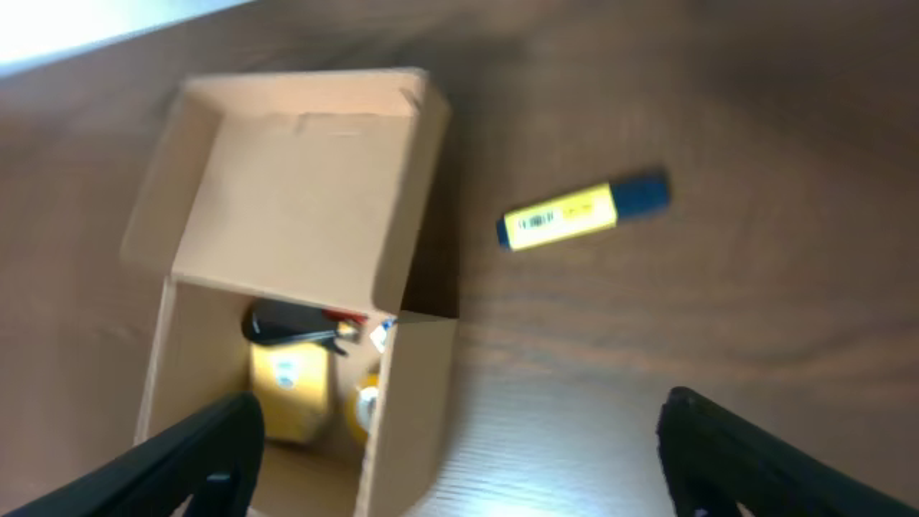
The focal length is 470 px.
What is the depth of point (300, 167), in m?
0.317
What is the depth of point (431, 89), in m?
0.277
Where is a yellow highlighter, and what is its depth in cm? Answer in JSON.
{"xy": [589, 210], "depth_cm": 31.4}
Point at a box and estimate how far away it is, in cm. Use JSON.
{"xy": [279, 208], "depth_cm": 31.6}
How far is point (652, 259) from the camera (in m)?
0.310
